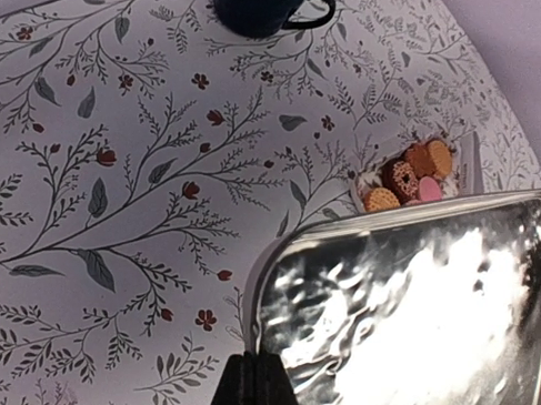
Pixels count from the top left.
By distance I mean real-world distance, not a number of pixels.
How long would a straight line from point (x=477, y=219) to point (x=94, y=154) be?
About 266 mm.
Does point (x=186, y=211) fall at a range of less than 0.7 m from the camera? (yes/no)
Yes.
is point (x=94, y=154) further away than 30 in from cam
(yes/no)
No.
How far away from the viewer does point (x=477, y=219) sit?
About 157 mm.
